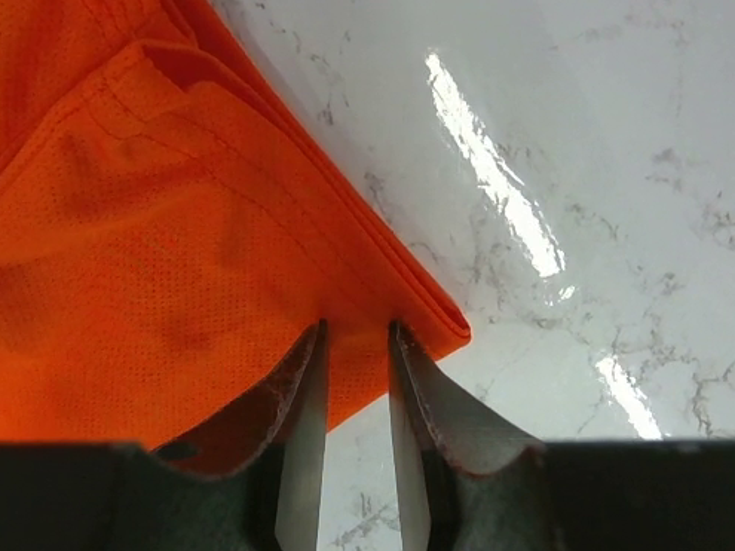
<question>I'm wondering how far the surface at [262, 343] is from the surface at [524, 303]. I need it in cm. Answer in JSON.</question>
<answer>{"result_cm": 7.1}</answer>
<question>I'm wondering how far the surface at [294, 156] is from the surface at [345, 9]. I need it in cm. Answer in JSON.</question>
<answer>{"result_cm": 3.4}</answer>
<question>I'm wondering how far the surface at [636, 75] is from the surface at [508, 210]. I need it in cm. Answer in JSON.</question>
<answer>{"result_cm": 4.1}</answer>
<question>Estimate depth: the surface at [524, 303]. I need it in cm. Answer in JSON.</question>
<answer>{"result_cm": 15.5}</answer>
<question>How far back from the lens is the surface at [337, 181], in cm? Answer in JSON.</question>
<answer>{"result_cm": 13.6}</answer>
